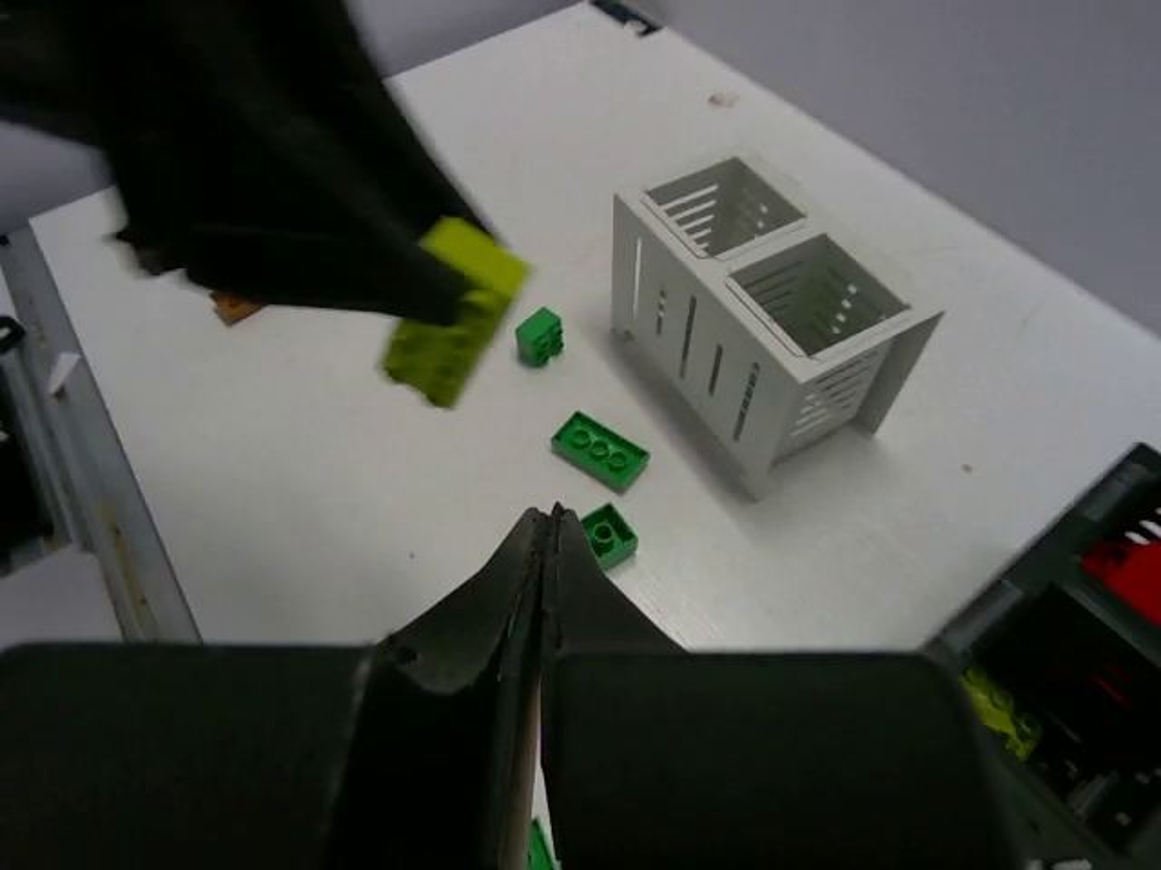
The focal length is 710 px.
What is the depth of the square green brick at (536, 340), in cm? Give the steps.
Physical span ≈ 3.9 cm
Edge pixels: (519, 354), (559, 323)
Span in pixels = √((559 − 519)² + (354 − 323)²) = 51 px
Depth = focal length × physical span ÷ span in pixels = 710 × 3.9 ÷ 51 = 54.3 cm
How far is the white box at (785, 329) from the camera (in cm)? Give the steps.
Physical span ≈ 22.8 cm
Edge pixels: (663, 182), (870, 432)
Span in pixels = √((870 − 663)² + (432 − 182)²) = 325 px
Depth = focal length × physical span ÷ span in pixels = 710 × 22.8 ÷ 325 = 49.8 cm
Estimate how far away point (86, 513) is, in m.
0.498
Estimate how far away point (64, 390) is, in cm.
56.3
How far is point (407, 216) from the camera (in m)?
0.232
